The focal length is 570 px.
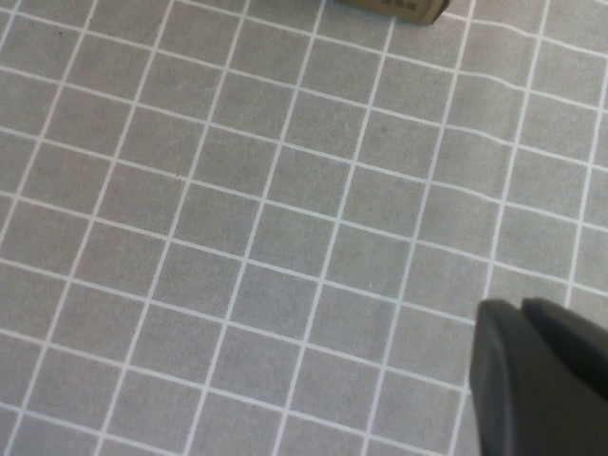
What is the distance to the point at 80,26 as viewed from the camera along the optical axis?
37.7 centimetres

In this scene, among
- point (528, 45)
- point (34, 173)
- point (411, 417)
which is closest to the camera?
point (411, 417)

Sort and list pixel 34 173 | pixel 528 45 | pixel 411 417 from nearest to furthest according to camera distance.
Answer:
pixel 411 417 → pixel 34 173 → pixel 528 45

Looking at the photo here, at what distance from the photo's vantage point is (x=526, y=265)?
1.143 feet

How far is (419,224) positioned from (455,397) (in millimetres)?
103

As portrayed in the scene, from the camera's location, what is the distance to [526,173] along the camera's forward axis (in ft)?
1.185

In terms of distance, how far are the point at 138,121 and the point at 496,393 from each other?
335mm

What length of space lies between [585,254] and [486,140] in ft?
0.301

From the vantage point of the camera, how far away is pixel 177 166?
358mm

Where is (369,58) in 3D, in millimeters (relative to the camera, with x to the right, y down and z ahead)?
(48, -116, 377)

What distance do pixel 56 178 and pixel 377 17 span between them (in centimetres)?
23.2

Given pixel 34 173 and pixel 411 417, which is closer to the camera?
pixel 411 417

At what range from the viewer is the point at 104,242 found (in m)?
0.347

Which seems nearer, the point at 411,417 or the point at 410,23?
the point at 411,417

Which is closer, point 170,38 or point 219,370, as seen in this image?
point 219,370

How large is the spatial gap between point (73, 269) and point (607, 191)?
13.03 inches

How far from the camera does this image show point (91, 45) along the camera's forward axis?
0.374 metres

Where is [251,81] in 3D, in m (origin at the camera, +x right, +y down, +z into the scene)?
(-0.029, -0.100, 0.371)

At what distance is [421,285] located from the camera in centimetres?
34.4

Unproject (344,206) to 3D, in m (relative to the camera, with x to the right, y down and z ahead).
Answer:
(0.030, -0.018, 0.354)

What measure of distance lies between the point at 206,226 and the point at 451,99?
0.177m

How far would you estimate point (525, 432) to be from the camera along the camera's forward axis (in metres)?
0.052

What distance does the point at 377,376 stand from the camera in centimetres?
33.2
